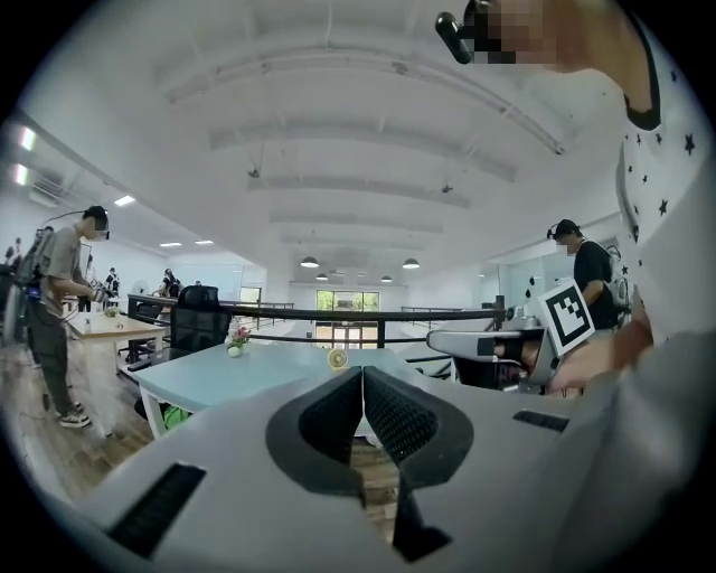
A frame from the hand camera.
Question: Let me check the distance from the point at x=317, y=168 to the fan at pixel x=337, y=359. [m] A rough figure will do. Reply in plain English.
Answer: Measured in 3D, the distance from the point at x=317, y=168 to the fan at pixel x=337, y=359 is 3.5 m.

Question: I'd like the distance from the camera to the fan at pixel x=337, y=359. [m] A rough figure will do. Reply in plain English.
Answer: From the viewpoint of this photo, the fan at pixel x=337, y=359 is 0.6 m away.

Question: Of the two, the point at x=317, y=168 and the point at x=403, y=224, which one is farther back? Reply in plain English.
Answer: Of the point at x=317, y=168 and the point at x=403, y=224, the camera is farther from the point at x=403, y=224.

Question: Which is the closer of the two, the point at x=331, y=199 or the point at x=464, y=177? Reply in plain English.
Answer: Comparing the point at x=331, y=199 with the point at x=464, y=177, the nearer to the camera is the point at x=464, y=177.

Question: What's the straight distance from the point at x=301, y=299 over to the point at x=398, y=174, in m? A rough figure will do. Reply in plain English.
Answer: The direct distance between the point at x=301, y=299 and the point at x=398, y=174 works out to 5.5 m.

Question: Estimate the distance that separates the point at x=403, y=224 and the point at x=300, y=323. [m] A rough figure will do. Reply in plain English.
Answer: From the point at x=403, y=224 to the point at x=300, y=323 it is 6.0 m.

